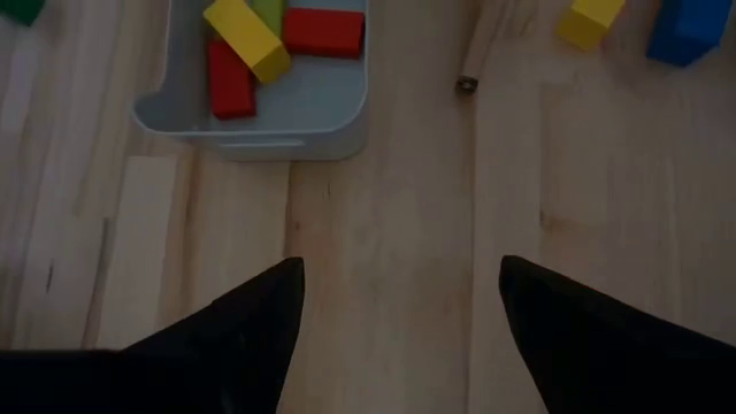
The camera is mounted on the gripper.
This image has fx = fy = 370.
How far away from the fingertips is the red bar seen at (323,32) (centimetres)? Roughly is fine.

23cm

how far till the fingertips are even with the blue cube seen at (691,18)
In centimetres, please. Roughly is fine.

18cm

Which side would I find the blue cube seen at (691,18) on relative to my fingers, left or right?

right

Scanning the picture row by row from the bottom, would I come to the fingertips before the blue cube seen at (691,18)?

yes

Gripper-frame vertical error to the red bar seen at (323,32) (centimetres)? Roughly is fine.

up by 9cm

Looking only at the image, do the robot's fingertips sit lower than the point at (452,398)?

no

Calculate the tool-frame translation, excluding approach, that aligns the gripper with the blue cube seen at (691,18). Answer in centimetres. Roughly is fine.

right by 20cm, then up by 9cm

